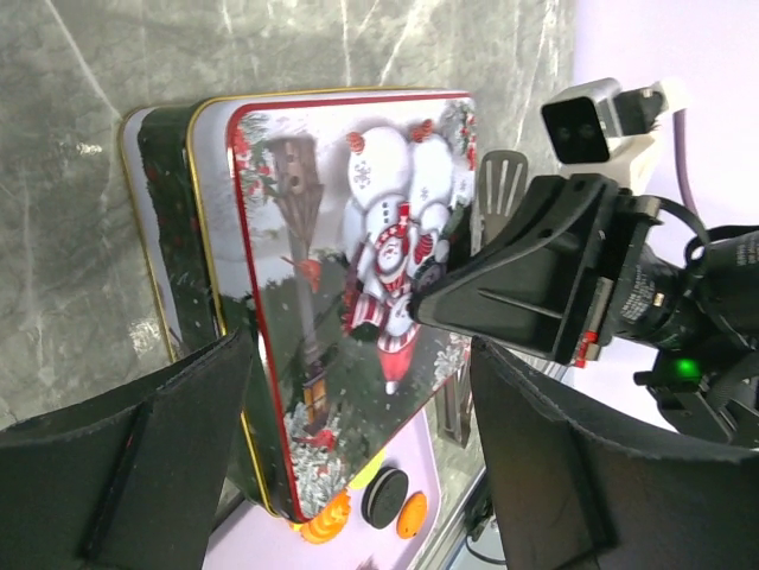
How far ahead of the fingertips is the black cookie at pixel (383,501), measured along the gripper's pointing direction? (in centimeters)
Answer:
1.8
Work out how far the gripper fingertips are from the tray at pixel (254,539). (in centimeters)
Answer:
18.6
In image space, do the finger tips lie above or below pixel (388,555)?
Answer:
Above
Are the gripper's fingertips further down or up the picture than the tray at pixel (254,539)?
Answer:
Up
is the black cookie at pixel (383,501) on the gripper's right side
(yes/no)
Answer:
Yes
